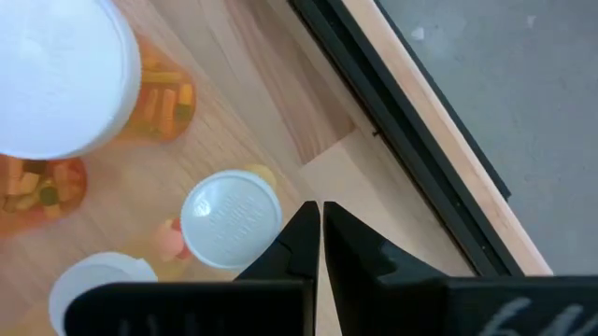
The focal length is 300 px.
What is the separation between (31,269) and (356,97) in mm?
190

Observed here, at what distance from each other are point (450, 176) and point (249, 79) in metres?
0.131

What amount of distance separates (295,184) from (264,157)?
48mm

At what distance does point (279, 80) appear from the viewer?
18.2cm

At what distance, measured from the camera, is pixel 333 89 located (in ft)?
0.602

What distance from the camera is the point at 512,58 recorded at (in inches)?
40.58

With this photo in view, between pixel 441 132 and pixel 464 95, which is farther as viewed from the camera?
pixel 464 95

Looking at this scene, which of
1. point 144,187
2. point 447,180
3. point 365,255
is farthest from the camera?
point 447,180

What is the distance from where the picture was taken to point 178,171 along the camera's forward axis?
0.456ft

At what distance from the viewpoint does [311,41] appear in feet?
0.594

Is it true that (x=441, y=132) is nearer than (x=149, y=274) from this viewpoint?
No

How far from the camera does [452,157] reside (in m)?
0.176

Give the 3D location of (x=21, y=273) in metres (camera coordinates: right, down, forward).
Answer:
(-0.131, 0.050, 0.139)

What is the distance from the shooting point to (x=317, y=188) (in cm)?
18.6

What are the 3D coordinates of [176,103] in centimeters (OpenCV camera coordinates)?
(-5.4, -2.8, 13.0)

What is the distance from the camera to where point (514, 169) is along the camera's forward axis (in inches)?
41.55

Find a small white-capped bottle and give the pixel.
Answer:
(230, 220)

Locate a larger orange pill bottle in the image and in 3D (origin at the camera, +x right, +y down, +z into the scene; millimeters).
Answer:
[65,79], at (-55, -21, 70)

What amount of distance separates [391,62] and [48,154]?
6.29 inches
